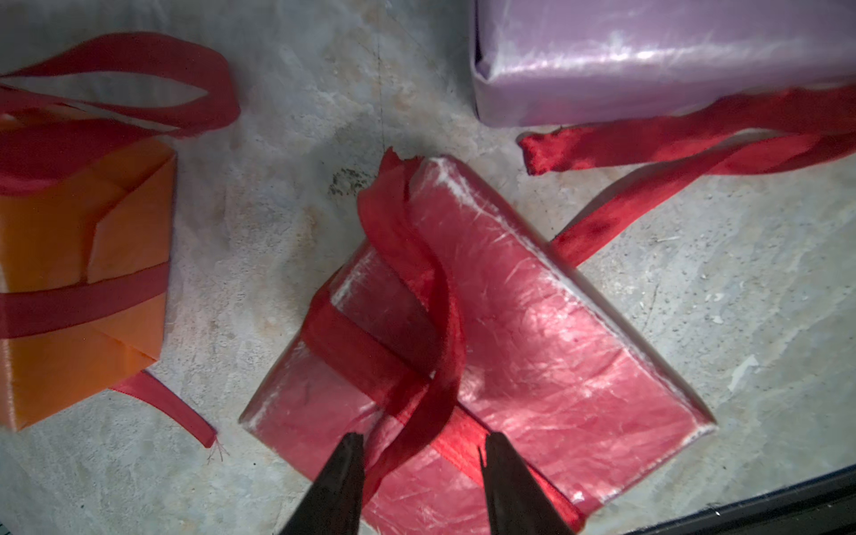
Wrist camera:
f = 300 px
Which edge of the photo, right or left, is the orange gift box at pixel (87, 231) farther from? right
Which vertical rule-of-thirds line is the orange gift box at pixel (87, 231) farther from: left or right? right
